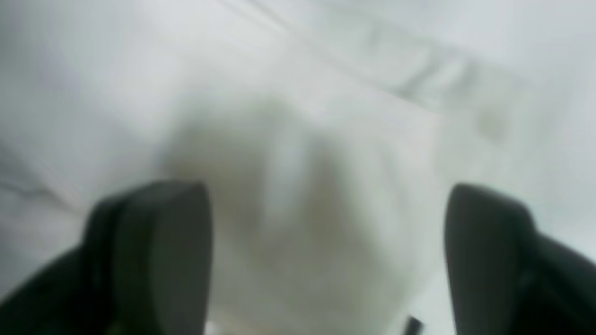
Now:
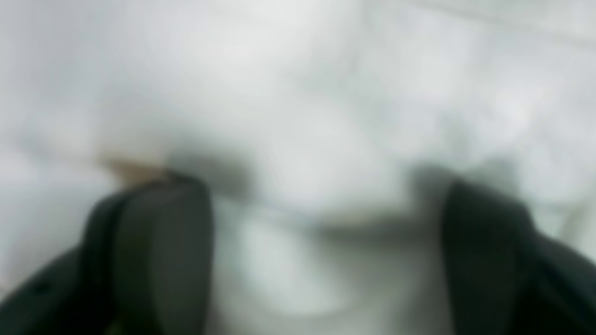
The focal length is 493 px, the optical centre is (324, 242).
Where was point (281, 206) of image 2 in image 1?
[390, 159]
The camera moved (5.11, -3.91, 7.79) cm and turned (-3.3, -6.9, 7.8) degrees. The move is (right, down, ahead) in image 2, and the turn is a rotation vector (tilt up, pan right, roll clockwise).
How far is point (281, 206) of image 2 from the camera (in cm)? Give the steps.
Match in image 1: (390, 159)
Lens distortion: small
Corrected for the turn = (390, 159) rotated by (3.3, 6.9, -7.8) degrees = (438, 115)
Disparity in x = 438 - 281 = 157 px
Pixels from centre = 438 - 324 = 114 px
Depth = (focal length * move right - pixels from centre * move ahead) / disparity = (493 * 5.11 - 114 * 7.79) / 157 = (2519.23 - 888.06) / 157 = 1631.17 / 157 = 10.4 cm
